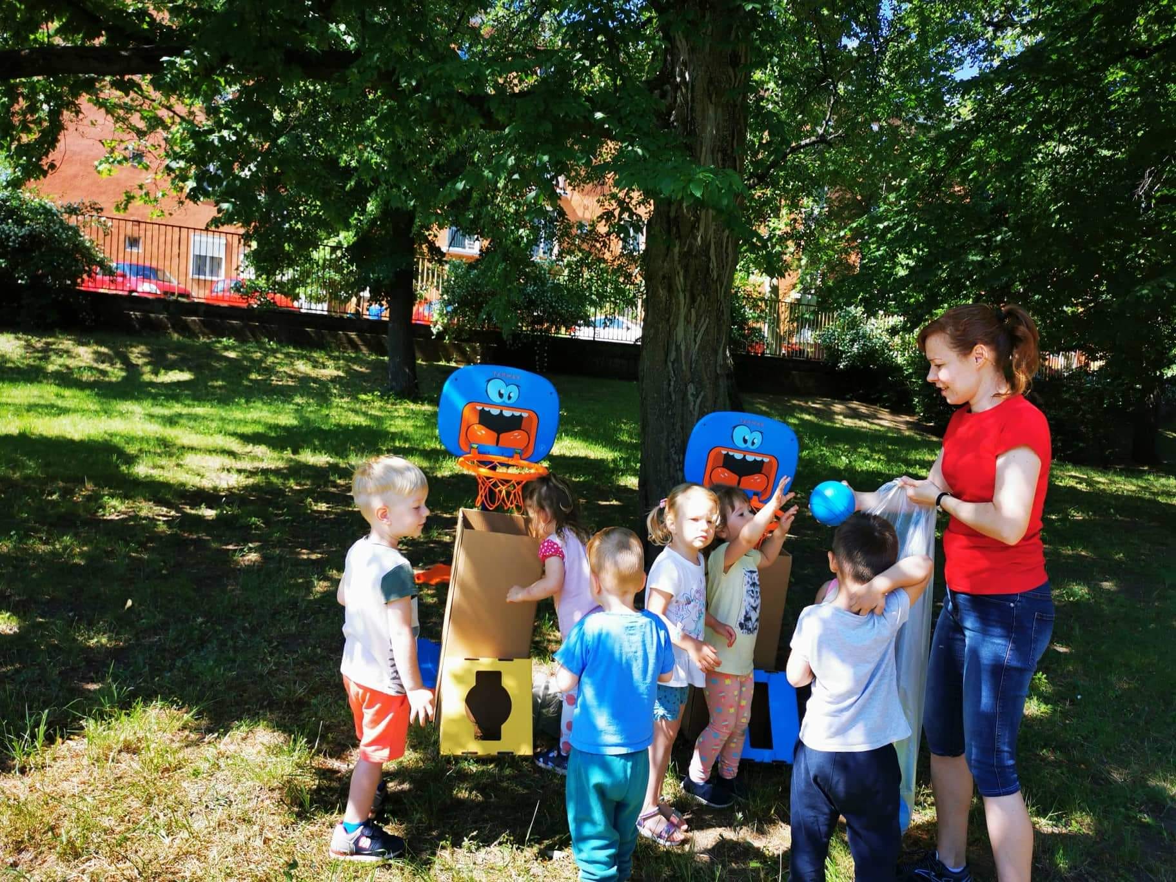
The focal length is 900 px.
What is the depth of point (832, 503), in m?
3.127
